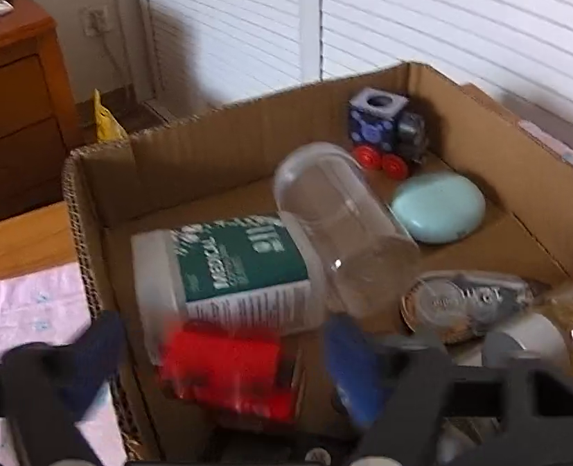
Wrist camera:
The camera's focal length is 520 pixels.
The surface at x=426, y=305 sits 25.3 centimetres from the camera.
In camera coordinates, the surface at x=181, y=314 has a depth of 21.4 centimetres.
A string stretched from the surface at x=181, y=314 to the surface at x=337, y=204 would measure 9.7 centimetres.
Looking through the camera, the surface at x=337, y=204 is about 26.0 centimetres away.
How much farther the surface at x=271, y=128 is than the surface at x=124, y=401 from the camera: 16.5 centimetres.
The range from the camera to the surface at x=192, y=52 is 121.9 centimetres.
